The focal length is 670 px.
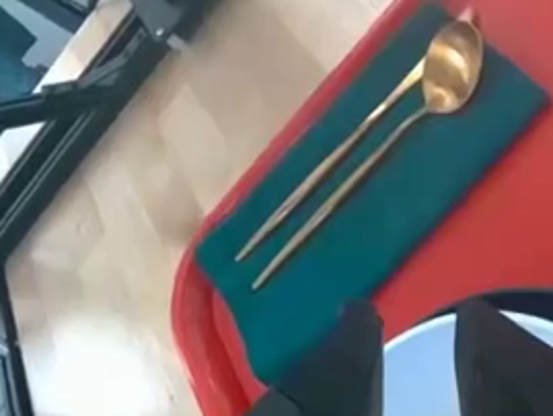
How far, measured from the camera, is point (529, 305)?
10.92 inches

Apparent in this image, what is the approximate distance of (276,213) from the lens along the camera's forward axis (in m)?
0.443

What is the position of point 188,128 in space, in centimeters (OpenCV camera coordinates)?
(-7.1, -6.6, 57.1)

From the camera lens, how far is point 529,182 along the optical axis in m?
0.332

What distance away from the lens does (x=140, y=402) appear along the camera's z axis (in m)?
0.486

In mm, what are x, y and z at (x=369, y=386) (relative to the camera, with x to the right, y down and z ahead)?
(11, 20, 74)

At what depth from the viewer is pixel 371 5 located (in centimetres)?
46.8

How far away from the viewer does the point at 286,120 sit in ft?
1.600

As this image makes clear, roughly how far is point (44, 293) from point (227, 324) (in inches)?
10.22

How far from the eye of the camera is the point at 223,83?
0.560 metres

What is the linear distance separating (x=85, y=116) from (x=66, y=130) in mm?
29

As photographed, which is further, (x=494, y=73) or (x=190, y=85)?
(x=190, y=85)

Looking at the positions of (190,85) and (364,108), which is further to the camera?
(190,85)

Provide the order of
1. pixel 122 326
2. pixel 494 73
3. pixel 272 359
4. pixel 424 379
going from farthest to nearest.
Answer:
1. pixel 122 326
2. pixel 272 359
3. pixel 494 73
4. pixel 424 379

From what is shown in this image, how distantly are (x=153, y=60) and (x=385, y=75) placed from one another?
0.954 ft

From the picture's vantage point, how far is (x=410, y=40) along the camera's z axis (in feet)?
1.368

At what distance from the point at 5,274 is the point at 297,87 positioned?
388 millimetres
